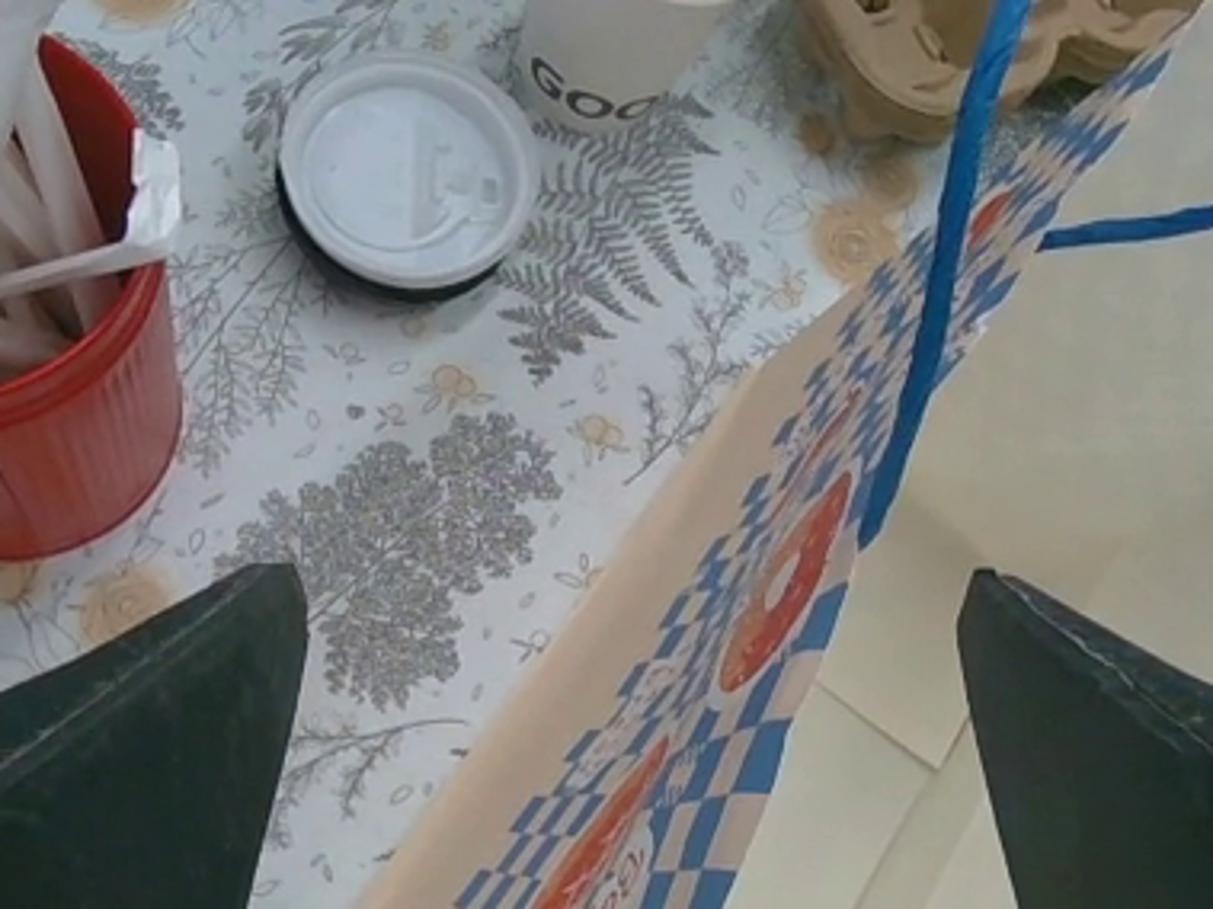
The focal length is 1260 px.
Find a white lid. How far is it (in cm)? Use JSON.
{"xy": [408, 161], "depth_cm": 46.7}
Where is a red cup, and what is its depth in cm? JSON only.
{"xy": [17, 468], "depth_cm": 32.7}
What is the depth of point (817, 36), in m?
0.527
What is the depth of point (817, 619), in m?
0.188
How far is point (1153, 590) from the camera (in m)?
0.408
